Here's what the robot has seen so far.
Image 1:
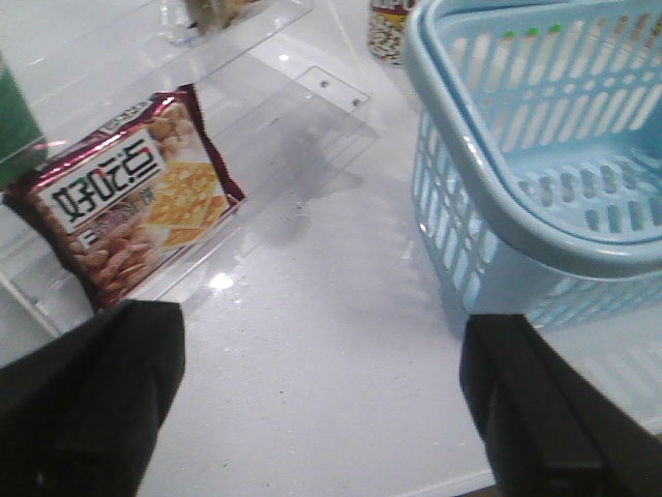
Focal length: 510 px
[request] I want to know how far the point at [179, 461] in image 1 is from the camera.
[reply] Approx. 0.341 meters
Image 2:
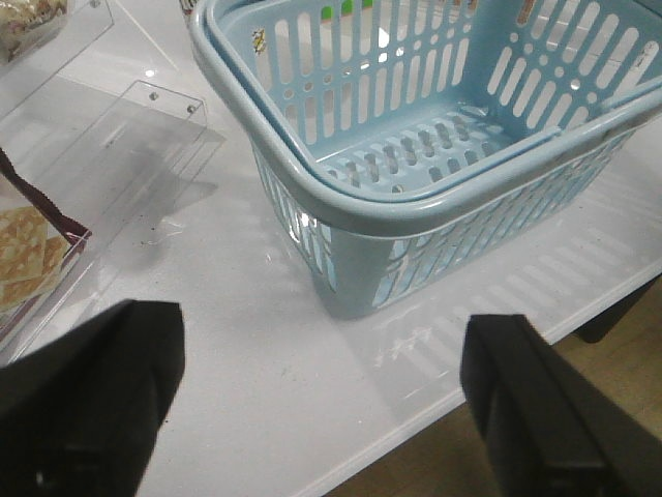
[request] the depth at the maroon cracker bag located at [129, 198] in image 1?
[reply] Approx. 0.358 meters
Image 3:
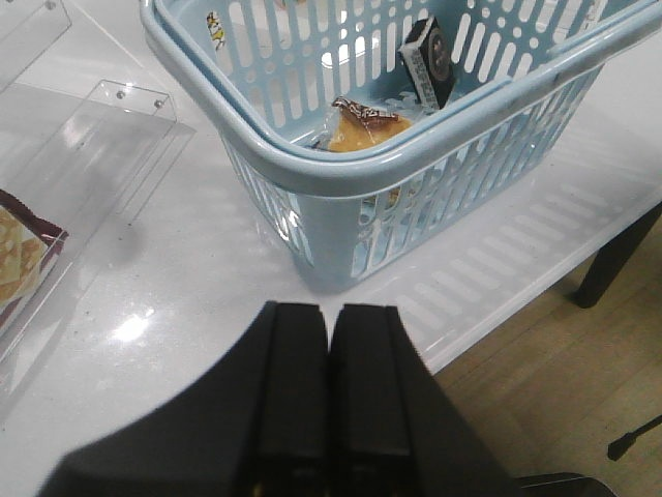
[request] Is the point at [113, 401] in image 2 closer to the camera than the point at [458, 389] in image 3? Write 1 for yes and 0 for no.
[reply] 1
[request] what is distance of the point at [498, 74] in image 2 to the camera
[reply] Approx. 0.520 meters
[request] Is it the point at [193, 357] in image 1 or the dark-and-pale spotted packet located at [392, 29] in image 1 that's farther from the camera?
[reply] The dark-and-pale spotted packet located at [392, 29] in image 1
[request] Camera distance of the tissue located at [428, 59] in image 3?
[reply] Approx. 0.477 meters
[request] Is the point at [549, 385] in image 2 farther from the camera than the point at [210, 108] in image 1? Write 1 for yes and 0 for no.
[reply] 0
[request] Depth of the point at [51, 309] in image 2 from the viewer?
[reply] Approx. 0.400 meters
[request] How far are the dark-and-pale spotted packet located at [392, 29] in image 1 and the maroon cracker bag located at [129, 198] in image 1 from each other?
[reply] Approx. 0.346 meters
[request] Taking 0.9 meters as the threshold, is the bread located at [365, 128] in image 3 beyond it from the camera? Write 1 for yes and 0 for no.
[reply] 0
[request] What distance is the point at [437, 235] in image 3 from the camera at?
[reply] Approx. 0.436 meters
